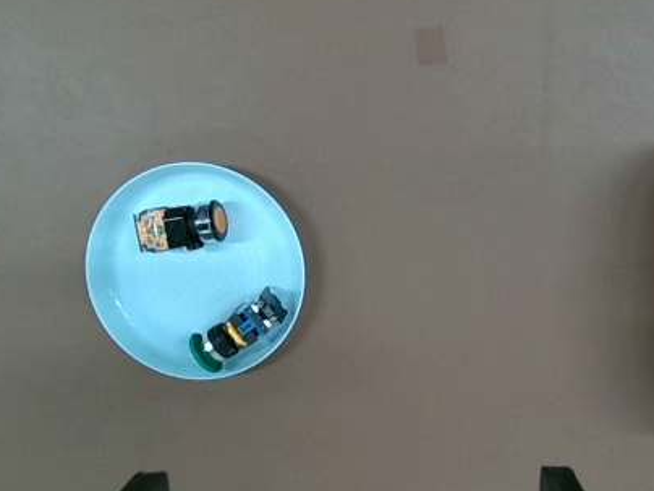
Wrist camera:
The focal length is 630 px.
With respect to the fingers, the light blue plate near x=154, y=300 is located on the left.
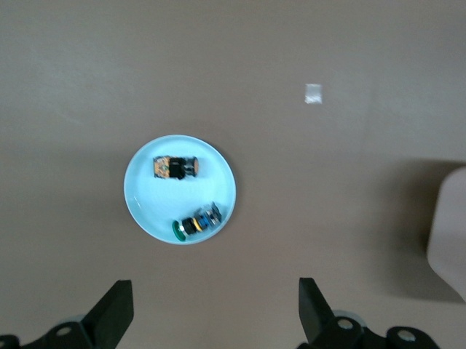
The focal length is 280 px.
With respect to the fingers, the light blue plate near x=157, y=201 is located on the left.
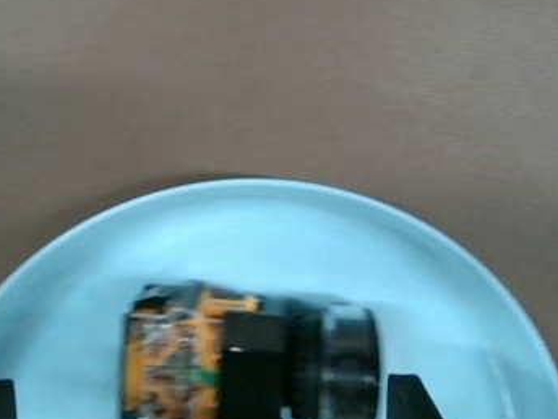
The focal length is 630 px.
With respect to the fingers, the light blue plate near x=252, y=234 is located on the right.
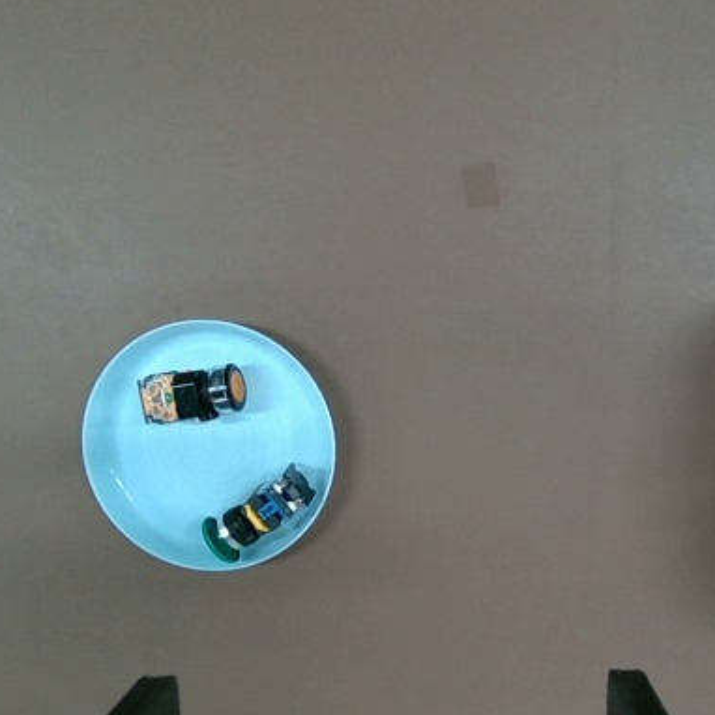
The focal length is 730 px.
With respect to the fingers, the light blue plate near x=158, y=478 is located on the left.
